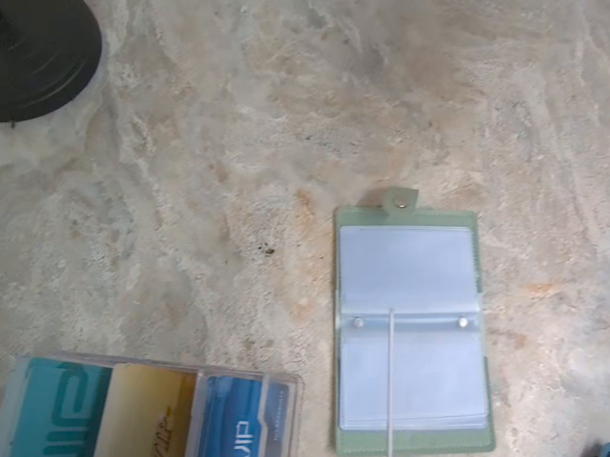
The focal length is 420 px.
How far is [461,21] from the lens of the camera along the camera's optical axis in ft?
1.21

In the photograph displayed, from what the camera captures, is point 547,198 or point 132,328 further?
point 547,198

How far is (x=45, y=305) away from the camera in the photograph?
296 mm

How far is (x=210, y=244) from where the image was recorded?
30.5 centimetres

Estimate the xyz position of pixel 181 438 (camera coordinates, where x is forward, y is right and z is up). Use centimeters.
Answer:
(23.0, -6.5, -10.7)

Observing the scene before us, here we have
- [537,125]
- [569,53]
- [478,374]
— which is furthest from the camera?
[569,53]

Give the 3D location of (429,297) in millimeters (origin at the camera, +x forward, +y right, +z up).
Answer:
(273, 85, -44)

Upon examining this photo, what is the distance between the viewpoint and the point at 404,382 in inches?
9.96

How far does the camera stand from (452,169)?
0.32 meters

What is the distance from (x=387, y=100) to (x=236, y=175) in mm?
130

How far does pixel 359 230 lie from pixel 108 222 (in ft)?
0.55

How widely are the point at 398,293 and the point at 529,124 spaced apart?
7.20 inches

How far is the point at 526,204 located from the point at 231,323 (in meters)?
0.23

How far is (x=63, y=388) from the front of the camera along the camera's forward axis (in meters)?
0.21

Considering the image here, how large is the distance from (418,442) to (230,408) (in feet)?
0.38

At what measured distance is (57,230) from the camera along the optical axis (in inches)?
12.36

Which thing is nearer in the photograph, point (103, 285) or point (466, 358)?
point (466, 358)

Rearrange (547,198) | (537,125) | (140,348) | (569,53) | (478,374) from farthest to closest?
1. (569,53)
2. (537,125)
3. (547,198)
4. (140,348)
5. (478,374)

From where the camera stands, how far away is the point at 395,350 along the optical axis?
0.855 ft

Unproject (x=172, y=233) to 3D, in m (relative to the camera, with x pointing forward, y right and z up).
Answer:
(0.310, -0.086, -0.006)

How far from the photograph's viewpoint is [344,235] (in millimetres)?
295

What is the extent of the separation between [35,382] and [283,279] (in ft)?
0.46
